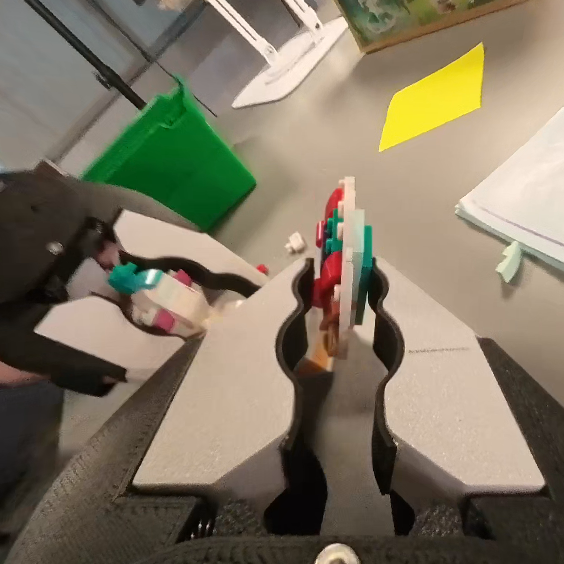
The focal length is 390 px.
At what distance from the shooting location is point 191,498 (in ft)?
0.211

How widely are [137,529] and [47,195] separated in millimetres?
188

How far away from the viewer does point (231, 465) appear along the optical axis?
68mm

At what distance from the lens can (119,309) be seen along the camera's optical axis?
19.2cm

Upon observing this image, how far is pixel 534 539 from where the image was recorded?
0.163 ft

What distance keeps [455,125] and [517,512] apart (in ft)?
0.823

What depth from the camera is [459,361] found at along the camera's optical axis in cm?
8.2

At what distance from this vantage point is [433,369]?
8.1cm

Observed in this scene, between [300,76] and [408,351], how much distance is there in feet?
1.785

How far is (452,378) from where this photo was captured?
78 mm

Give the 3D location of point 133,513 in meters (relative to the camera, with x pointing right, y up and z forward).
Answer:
(-0.022, -0.036, 0.063)

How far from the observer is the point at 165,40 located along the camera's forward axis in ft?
8.687

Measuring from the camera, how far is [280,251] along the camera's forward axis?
0.309 metres

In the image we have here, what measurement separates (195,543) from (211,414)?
0.085 ft

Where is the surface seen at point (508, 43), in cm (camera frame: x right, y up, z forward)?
(16.1, 16.8, 26.1)

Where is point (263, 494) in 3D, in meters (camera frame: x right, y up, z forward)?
(-0.002, -0.039, 0.071)
